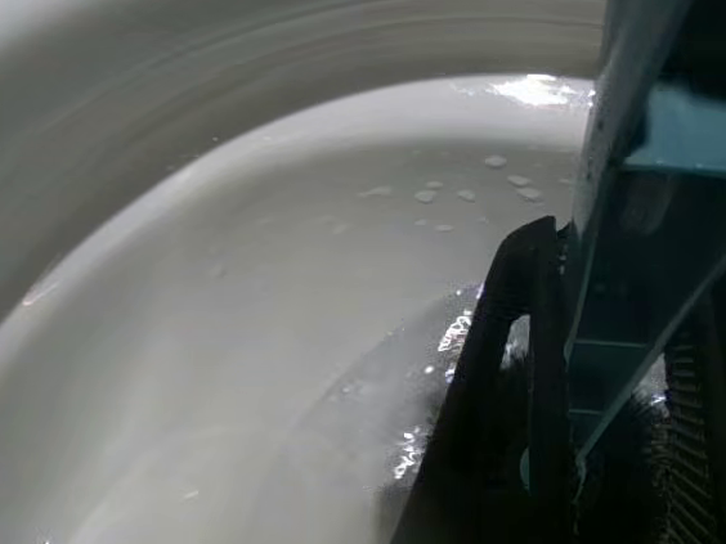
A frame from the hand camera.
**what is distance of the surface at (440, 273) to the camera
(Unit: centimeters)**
25.1 centimeters

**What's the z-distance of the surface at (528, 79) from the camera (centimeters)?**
18.2 centimeters

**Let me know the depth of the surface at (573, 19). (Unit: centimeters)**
15.8 centimeters

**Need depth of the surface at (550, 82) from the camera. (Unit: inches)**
7.2 inches

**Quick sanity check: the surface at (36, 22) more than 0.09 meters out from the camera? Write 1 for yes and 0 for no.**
1

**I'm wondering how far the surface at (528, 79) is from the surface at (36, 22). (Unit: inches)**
3.8 inches

